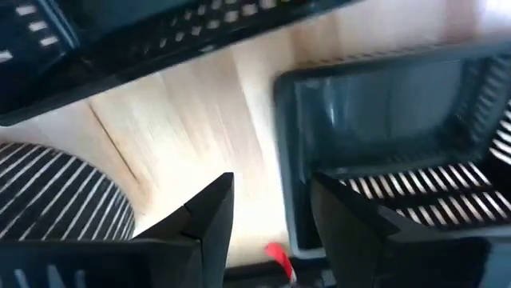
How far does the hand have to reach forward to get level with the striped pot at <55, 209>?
2.9 cm.
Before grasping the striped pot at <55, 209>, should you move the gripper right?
Nope.
